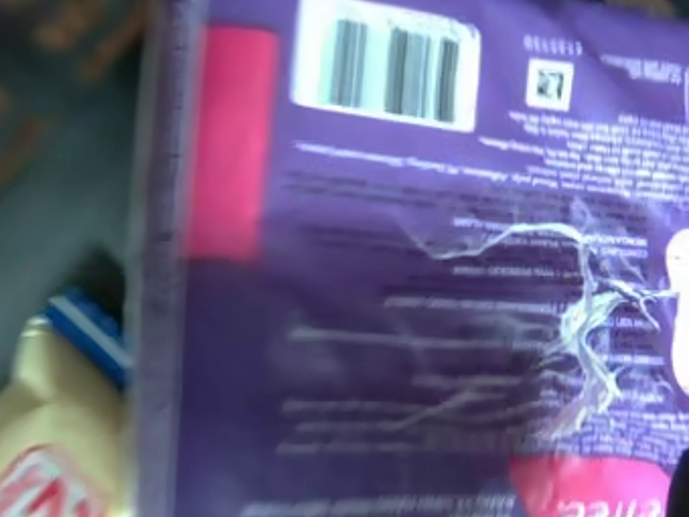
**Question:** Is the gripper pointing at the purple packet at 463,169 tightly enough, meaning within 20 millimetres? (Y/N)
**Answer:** N

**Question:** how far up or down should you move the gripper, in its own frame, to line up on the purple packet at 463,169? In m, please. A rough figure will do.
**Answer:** up 0.04 metres

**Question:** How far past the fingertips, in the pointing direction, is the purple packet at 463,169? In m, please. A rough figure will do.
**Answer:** about 0.03 metres

